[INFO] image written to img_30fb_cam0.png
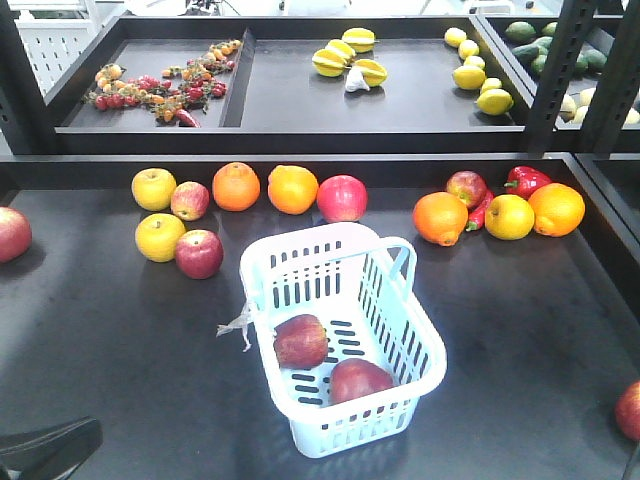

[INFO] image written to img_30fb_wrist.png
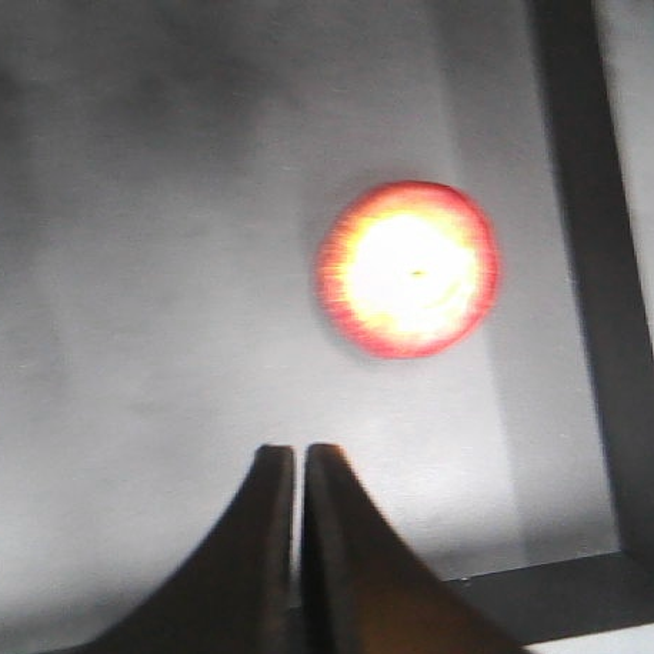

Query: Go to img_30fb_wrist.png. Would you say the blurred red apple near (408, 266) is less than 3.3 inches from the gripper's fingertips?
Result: no
